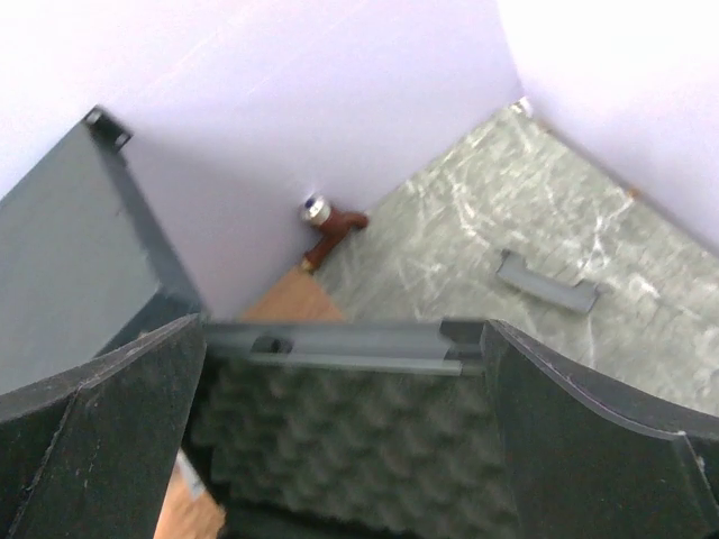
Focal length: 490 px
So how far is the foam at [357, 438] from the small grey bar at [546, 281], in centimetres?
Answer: Roughly 26.2 centimetres.
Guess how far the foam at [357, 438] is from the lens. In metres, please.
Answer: Roughly 0.359 metres.
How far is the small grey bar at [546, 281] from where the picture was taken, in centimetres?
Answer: Roughly 49.6 centimetres.
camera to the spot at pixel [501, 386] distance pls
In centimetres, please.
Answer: Roughly 12.7 centimetres.
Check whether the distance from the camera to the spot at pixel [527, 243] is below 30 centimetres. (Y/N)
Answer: N.
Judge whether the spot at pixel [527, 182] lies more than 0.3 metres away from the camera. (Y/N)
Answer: Y.
